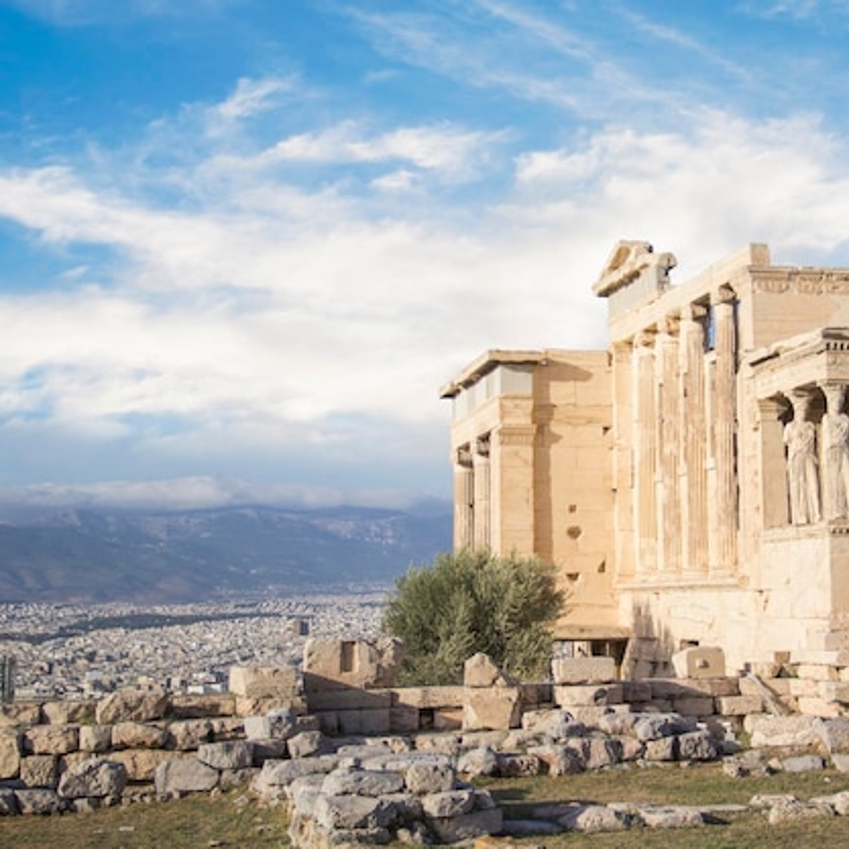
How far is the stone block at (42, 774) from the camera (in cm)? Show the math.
Edges: (19, 771), (60, 771)
Physical size ~ 33.1 cm
Size in pixels = 60 - 19 = 41 px
Focal length ~ 1900 px
Distance from the camera = focal length * physical size / size in pixels = 1900 * 33.1 / 41 = 1533.9 cm
